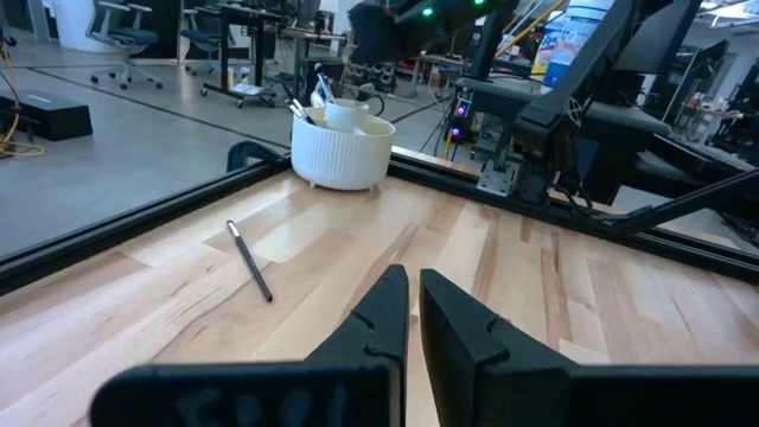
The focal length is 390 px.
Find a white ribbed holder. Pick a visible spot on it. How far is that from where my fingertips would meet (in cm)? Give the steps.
Where the fingertips would meet: at (418, 284), depth ~ 11.0 cm
White ribbed holder: at (340, 160), depth ~ 52.4 cm
Forward = object depth - fingertip depth = 52.4 - 11.0 = 41.4 cm
Right of the fingertips ~ -6.7 cm
Down from the fingertips ~ -9.5 cm
Total distance = sqrt(forward**2 + right**2 + down**2) = sqrt(41.4**2 + (-6.7)**2 + (-9.5)**2) = 43.0 cm
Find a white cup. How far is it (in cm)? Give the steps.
Location: (346, 113)
Edges: (325, 112), (366, 119)
Size in pixels = sqrt((366 - 325)**2 + (119 - 112)**2) = 42 px
Real size ~ 5.8 cm
Depth = focal length * real size / size in pixels = 390 * 5.8 / 42 = 53.9 cm
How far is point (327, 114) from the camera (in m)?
0.544
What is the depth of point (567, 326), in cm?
36.6
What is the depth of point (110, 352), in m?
0.254
